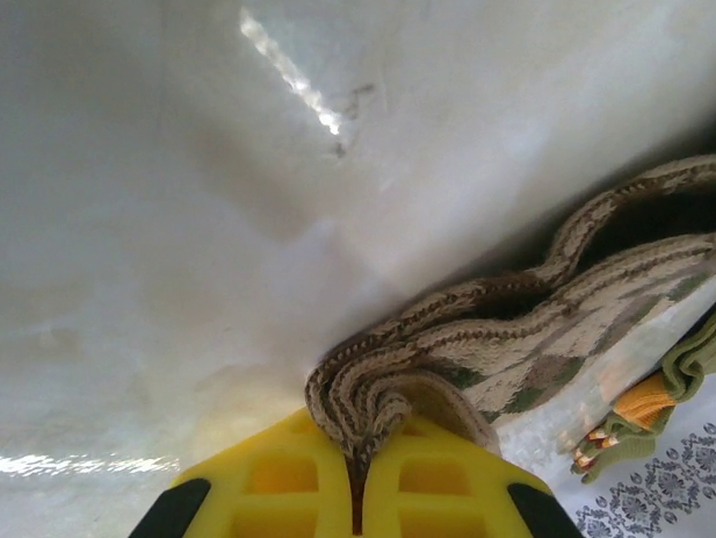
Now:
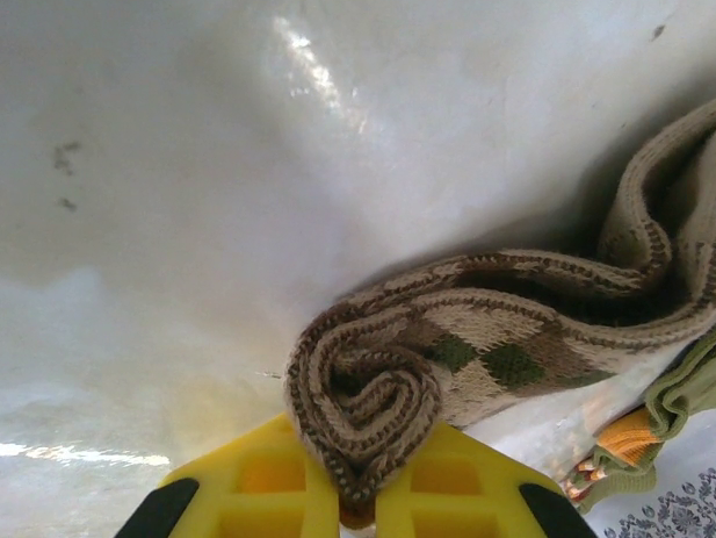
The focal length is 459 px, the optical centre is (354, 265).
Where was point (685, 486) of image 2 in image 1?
[669, 452]
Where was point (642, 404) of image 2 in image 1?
[659, 369]
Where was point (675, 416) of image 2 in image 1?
[692, 379]
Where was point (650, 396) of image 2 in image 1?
[668, 361]
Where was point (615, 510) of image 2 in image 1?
[606, 480]
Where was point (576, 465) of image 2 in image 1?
[586, 434]
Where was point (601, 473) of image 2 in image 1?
[613, 440]
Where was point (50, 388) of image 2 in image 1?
[245, 348]
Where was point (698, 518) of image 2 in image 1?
[682, 481]
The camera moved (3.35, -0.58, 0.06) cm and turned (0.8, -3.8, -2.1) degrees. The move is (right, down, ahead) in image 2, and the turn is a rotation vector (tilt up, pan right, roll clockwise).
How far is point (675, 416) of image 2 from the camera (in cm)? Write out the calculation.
Same point in image 1: (692, 379)
Lens distortion: small
With the camera's turn undone = (692, 379) rotated by (-0.8, 3.8, 2.1) degrees = (738, 406)
Disparity in x = 738 - 675 = 63 px
Pixels from centre = 738 - 354 = 384 px
Depth = (focal length * move right - pixels from centre * move ahead) / disparity = (459 * 3.35 - 384 * 0.06) / 63 = (1537.65 - 23.04) / 63 = 1514.61 / 63 = 24.0 cm
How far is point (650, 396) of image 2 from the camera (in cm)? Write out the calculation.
Same point in image 1: (668, 361)
Lens distortion: small
With the camera's turn undone = (668, 361) rotated by (-0.8, 3.8, 2.1) degrees = (712, 385)
Disparity in x = 712 - 650 = 62 px
Pixels from centre = 712 - 354 = 358 px
Depth = (focal length * move right - pixels from centre * move ahead) / disparity = (459 * 3.35 - 358 * 0.06) / 62 = (1537.65 - 21.48) / 62 = 1516.17 / 62 = 24.5 cm
